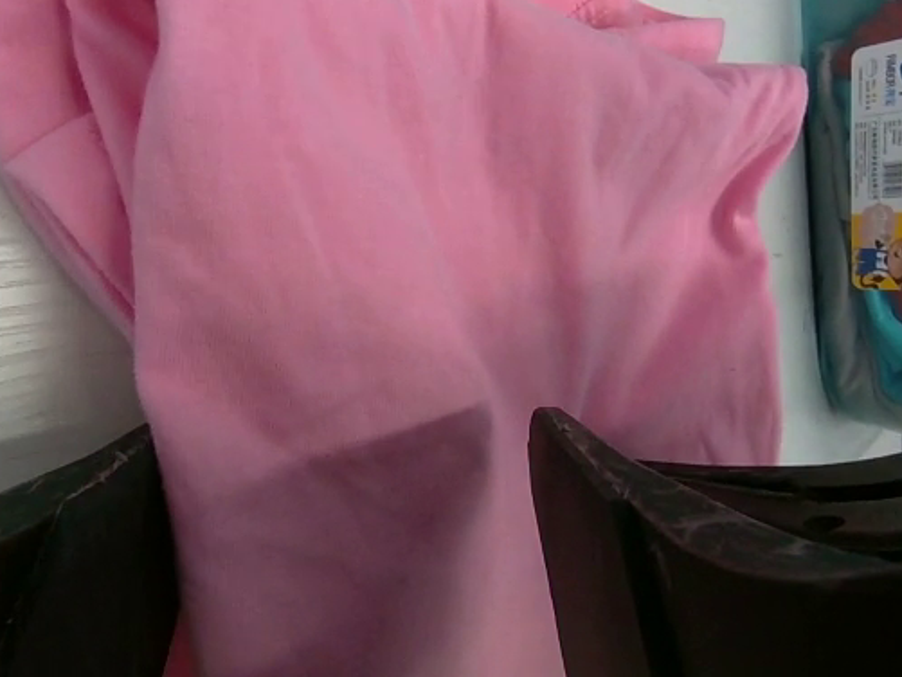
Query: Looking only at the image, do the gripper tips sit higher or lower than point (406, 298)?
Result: lower
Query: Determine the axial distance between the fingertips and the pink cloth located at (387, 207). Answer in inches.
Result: 1.5 inches
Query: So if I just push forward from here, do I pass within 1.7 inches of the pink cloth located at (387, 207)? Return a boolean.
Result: true
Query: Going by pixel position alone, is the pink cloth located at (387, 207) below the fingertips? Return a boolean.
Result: false
